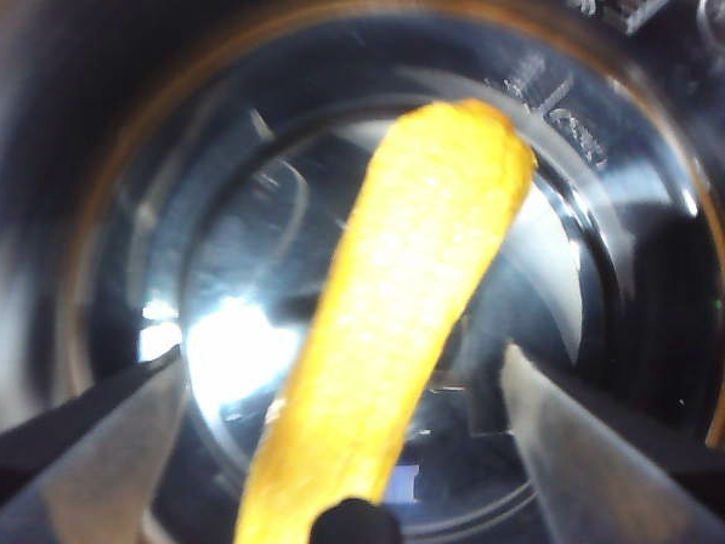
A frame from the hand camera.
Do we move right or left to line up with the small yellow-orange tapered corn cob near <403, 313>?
That's right.
